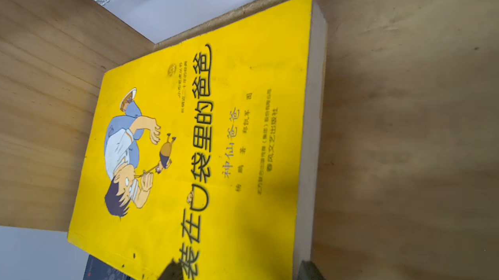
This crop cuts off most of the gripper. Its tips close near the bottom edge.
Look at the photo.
I want to know the distance between the gripper fingertips and the yellow book near 204,164. Answer in centimeters. Format: JSON
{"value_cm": 5}
